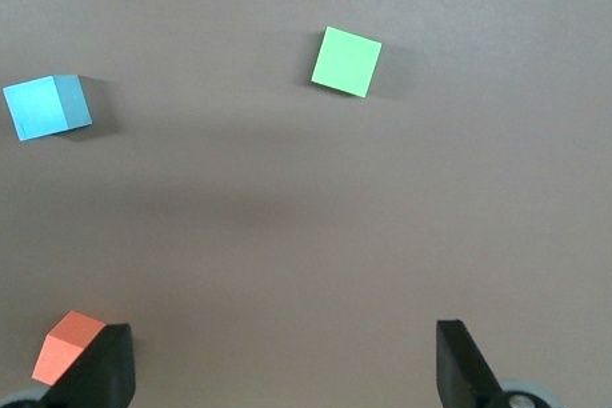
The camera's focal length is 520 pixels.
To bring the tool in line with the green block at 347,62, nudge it right.
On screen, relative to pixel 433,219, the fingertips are lower.
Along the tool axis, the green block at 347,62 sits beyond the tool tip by 39.7 cm.
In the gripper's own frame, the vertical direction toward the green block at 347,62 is up.
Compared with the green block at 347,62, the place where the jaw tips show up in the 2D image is lower.
